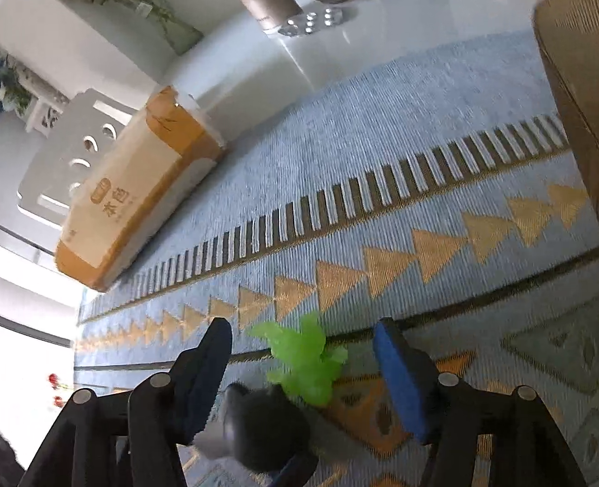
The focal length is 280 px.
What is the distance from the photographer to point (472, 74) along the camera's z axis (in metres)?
0.146

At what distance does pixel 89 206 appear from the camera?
0.635 ft

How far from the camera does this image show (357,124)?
0.177m

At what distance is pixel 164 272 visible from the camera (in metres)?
0.216

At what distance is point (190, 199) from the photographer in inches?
9.32

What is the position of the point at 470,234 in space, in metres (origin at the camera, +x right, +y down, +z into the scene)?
(0.080, -0.005, 0.116)

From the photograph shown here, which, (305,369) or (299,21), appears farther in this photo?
(299,21)

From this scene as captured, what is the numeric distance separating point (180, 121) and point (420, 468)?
0.252m

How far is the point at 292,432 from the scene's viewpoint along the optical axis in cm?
9.7

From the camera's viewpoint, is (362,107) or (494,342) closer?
(494,342)

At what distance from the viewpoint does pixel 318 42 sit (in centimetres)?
25.8

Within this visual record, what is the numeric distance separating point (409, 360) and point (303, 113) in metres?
0.193

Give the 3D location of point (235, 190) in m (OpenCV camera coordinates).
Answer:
(-0.048, -0.040, 0.209)

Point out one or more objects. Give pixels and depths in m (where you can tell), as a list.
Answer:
- ribbed golden bowl (595,107)
- green plastic toy (305,361): 0.119 m
- figurine (263,426): 0.095 m

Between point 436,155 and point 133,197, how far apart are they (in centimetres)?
22.1

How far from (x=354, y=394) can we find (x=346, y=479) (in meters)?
0.044

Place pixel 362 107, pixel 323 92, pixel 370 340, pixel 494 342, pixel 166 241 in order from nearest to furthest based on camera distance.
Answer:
pixel 494 342
pixel 370 340
pixel 362 107
pixel 323 92
pixel 166 241

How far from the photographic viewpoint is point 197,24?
0.570 m
